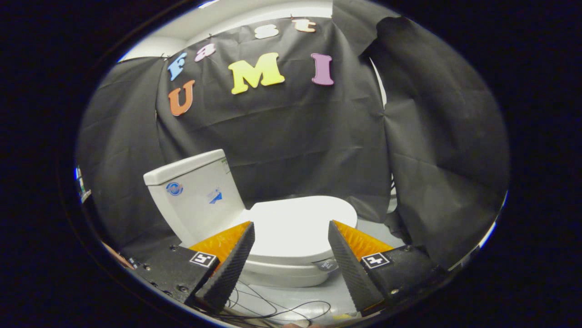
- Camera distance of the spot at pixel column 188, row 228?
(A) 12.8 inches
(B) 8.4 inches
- A
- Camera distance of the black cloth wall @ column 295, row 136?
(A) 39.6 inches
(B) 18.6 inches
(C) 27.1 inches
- A
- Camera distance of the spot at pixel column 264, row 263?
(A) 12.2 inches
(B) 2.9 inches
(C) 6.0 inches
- A
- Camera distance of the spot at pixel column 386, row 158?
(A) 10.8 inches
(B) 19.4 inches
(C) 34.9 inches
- C
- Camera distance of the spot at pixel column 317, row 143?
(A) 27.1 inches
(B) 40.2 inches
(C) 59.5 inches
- B
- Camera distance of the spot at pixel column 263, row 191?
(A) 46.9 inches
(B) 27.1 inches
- A
